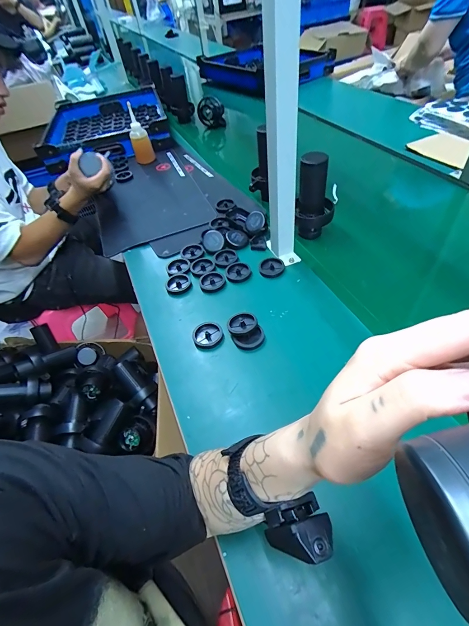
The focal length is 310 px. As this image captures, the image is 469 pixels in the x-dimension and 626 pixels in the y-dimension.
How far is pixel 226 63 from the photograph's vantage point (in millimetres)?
1925

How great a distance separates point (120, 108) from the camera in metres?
1.485

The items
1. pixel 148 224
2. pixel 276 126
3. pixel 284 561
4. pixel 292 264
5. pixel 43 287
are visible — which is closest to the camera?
pixel 284 561

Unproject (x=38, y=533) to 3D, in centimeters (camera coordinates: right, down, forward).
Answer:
(-12.3, 13.8, 19.5)

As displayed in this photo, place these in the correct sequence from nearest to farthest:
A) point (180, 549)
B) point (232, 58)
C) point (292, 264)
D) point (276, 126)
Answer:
point (180, 549), point (276, 126), point (292, 264), point (232, 58)

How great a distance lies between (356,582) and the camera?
314mm

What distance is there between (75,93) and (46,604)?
2.491 meters

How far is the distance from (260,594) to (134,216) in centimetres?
88.5

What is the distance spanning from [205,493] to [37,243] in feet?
2.698

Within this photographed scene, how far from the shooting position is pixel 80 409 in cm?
86.5

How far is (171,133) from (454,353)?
1.233 meters

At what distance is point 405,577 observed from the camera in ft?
0.993

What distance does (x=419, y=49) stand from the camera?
1.146 meters

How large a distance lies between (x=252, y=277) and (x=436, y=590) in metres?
0.521

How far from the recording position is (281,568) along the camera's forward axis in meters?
0.335

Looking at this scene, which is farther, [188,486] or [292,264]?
[292,264]

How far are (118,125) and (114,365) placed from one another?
1.219 meters

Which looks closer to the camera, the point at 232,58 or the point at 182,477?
the point at 182,477

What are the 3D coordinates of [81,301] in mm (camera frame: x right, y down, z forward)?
(-512, -39, 1065)

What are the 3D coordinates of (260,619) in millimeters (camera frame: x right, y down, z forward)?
(27, 314, 309)

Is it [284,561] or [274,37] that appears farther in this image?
[274,37]

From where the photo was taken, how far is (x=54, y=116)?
1458mm

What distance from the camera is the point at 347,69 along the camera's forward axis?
1.702 meters
